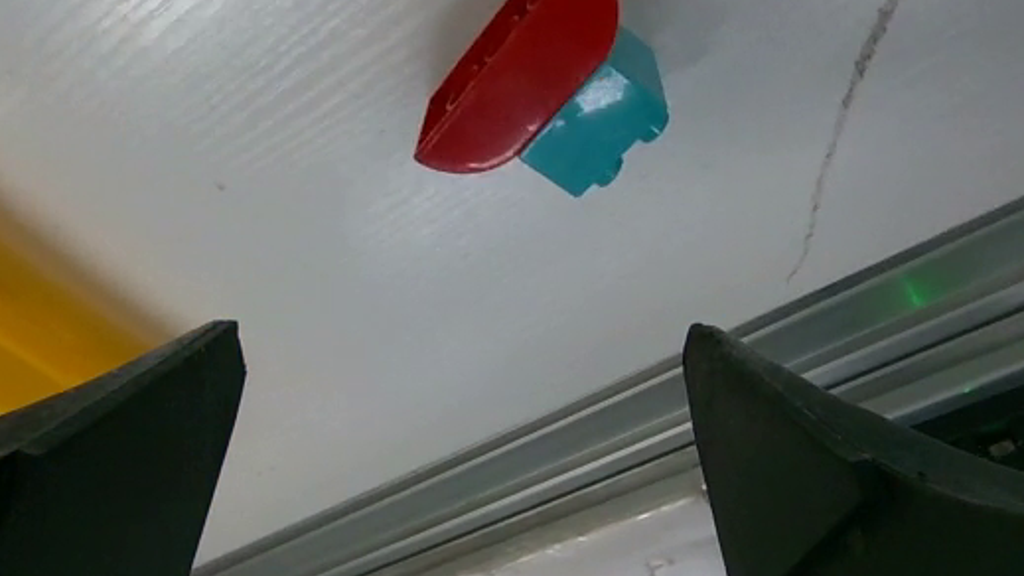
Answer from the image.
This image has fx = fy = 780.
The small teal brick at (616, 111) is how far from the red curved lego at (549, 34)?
0.024 m
